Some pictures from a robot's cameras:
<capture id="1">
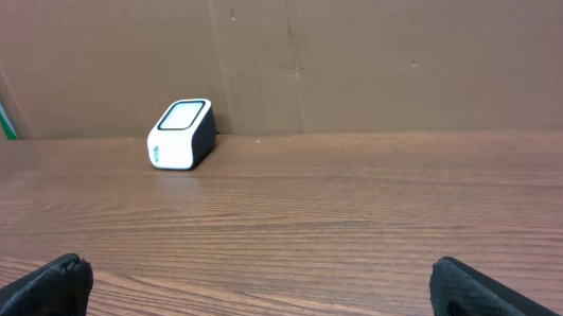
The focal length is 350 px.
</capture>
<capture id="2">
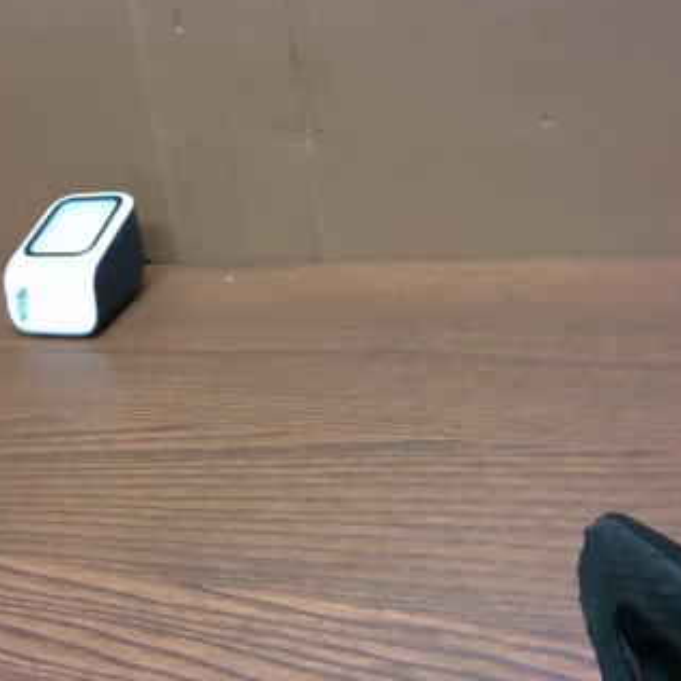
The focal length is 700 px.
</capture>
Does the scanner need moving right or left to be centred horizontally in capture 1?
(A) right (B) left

(A)

